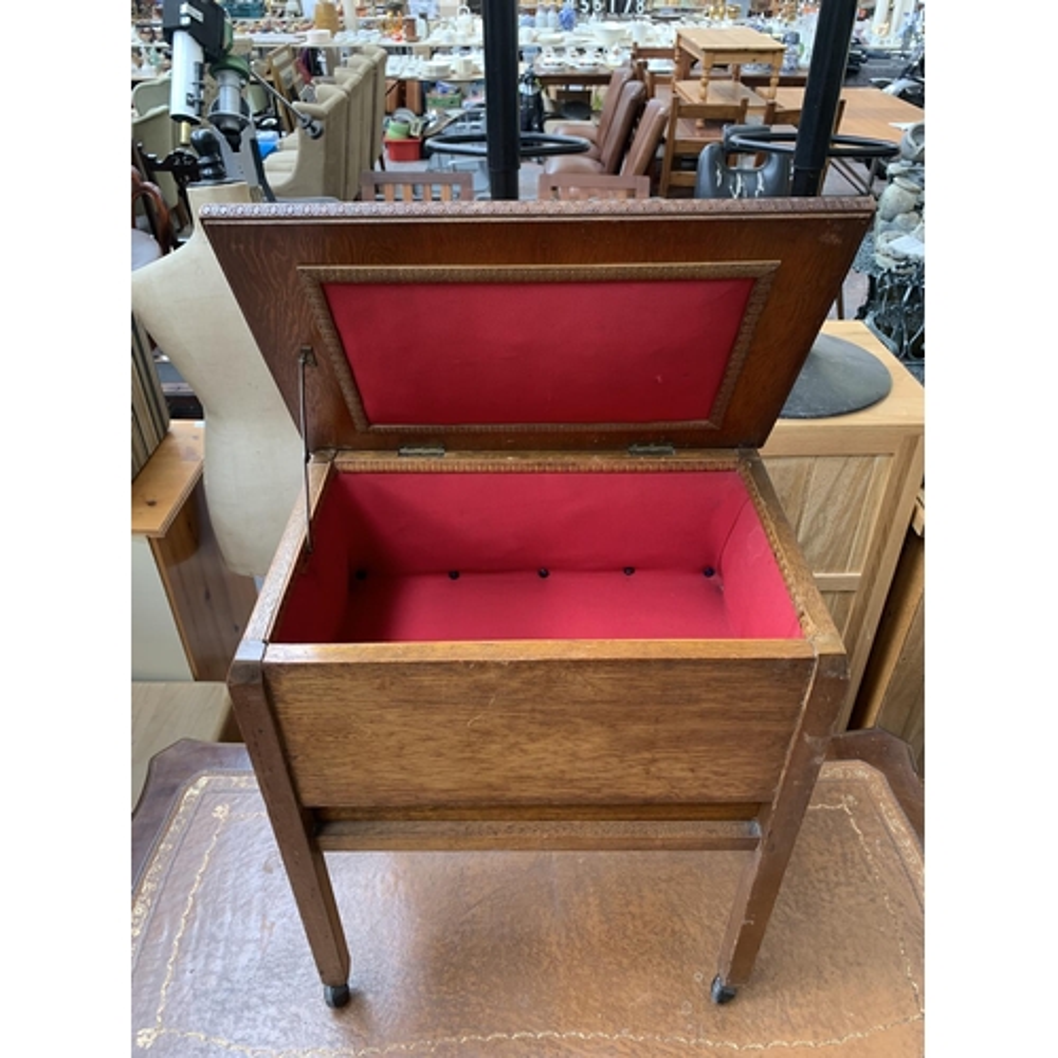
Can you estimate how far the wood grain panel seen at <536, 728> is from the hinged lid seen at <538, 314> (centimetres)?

About 31.2 cm.

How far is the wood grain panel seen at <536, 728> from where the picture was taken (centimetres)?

About 80.0 cm.

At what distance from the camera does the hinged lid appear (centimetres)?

About 88.9 cm.

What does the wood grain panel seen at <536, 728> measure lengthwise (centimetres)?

About 35.1 cm.

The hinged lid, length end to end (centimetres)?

About 43.6 cm.

